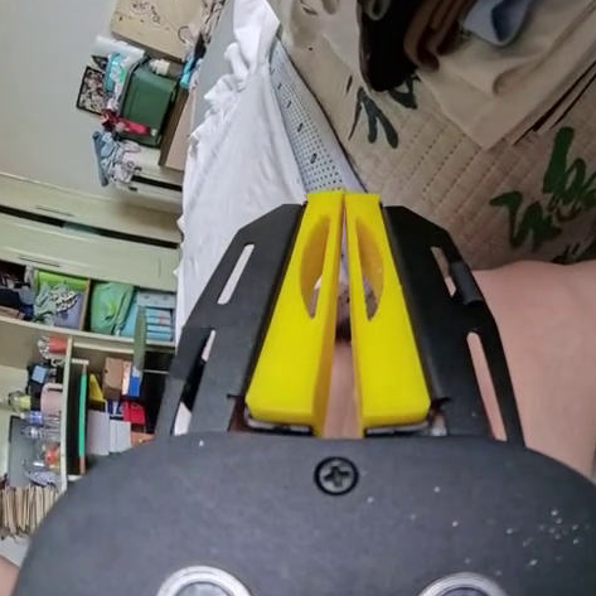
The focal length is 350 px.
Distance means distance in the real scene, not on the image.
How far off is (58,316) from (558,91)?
9.047ft

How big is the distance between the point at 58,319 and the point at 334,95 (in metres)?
2.56

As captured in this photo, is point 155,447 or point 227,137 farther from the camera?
point 227,137

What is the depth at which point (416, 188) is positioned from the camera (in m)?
0.24

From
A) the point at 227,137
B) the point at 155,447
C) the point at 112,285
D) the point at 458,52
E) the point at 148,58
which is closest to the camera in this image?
the point at 155,447

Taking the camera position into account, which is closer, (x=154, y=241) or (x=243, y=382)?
(x=243, y=382)

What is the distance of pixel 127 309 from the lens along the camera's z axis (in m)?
2.50

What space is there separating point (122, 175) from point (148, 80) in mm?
647

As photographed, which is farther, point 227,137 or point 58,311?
point 58,311

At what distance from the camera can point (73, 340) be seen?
2.14 m

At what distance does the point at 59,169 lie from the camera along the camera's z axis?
2466 mm

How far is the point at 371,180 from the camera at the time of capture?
266 mm

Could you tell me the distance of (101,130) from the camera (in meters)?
2.12

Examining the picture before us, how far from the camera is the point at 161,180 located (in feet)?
7.30

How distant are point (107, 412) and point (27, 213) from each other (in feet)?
5.35

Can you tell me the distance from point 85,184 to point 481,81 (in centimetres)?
319.8

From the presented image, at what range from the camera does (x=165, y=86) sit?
6.248 ft

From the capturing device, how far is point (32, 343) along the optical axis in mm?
2055

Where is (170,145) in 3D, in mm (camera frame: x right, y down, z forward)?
(-812, -894, 1981)

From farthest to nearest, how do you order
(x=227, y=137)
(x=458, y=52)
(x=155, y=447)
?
(x=227, y=137) > (x=458, y=52) > (x=155, y=447)

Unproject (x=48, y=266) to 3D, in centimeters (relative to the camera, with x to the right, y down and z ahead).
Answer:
(-180.1, -11.6, 224.3)

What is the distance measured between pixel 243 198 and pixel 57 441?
215.9 cm

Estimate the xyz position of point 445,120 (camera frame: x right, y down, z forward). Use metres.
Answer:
(0.103, -0.119, 0.209)
